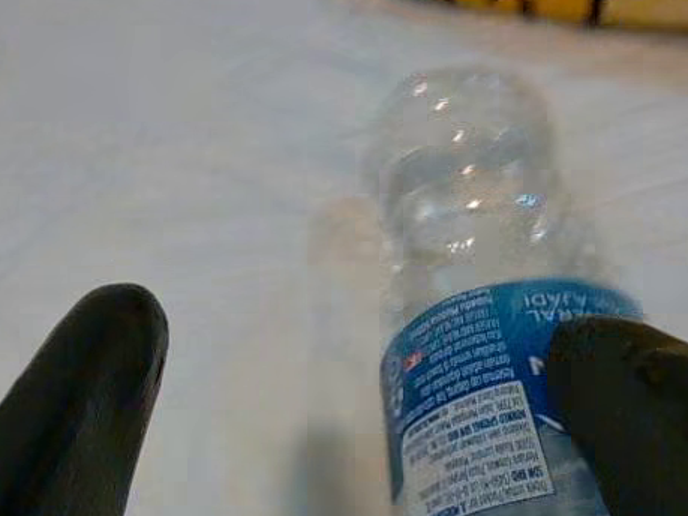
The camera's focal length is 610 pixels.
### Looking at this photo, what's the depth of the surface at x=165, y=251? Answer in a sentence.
The surface at x=165, y=251 has a depth from the camera of 0.242 metres.

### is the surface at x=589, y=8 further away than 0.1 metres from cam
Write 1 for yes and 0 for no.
1

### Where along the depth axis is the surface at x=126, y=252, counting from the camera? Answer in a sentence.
The estimated depth of the surface at x=126, y=252 from the camera is 0.247 metres.

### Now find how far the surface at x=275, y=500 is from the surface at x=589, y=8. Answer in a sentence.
The real-world distance between the surface at x=589, y=8 and the surface at x=275, y=500 is approximately 0.217 metres.

